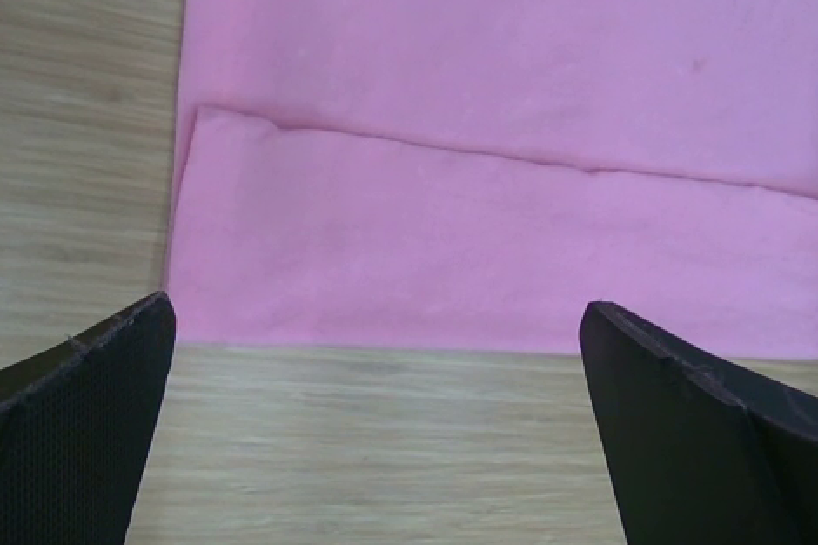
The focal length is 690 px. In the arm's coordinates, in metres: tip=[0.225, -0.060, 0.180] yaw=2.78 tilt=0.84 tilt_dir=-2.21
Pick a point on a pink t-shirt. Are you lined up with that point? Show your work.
Pink t-shirt: pixel (535, 65)
Where the gripper would land if it went straight down: (275, 236)
Gap right in the picture ≈ 0.127 m
Gap up in the picture ≈ 0.081 m
Picture right, in the arm's axes = (cos(yaw), sin(yaw)) = (cos(2.78), sin(2.78)) = (-0.935, 0.354)
Picture up, in the arm's axes = (-sin(yaw), cos(yaw)) = (-0.354, -0.935)
Move = gap right × picture right + gap up × picture up = 0.127 × (-0.935, 0.354) + 0.081 × (-0.354, -0.935) = (-0.147, -0.031) m
Target = tip + move = (0.225, -0.060) + (-0.147, -0.031) = (0.078, -0.091) m
Length of the move = √((-0.147)² + (-0.031)²) = 0.150 m
Lined up (within 0.02 m)? 0.150 ≥ 0.02, so no
